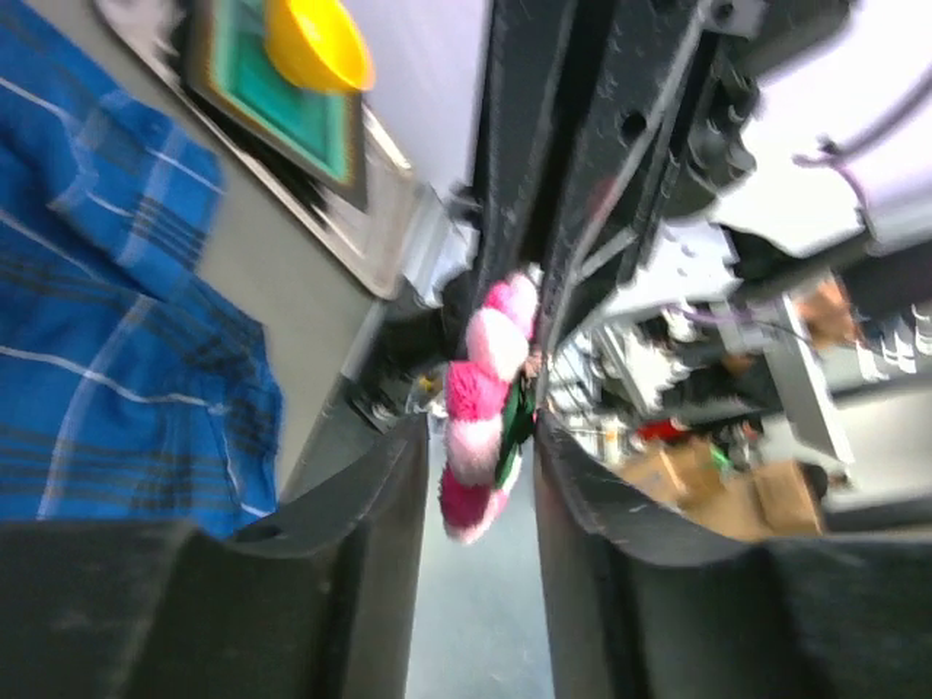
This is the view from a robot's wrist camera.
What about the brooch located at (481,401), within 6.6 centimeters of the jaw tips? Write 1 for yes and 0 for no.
1
